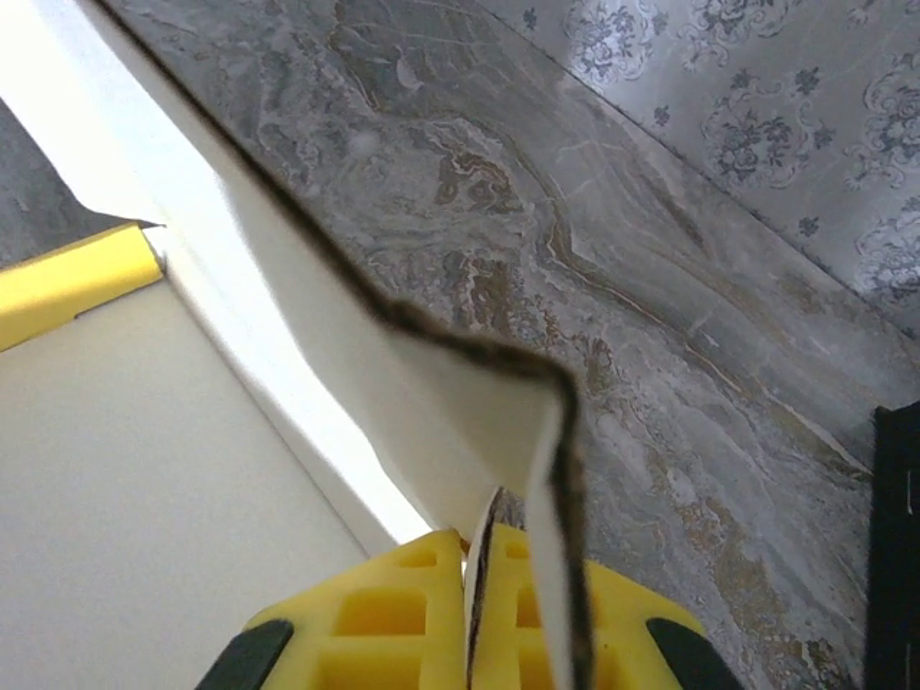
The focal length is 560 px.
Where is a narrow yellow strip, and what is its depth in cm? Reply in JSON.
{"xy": [75, 279], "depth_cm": 22.1}
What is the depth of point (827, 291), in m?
0.343
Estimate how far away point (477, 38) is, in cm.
39.0
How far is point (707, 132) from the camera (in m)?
0.355
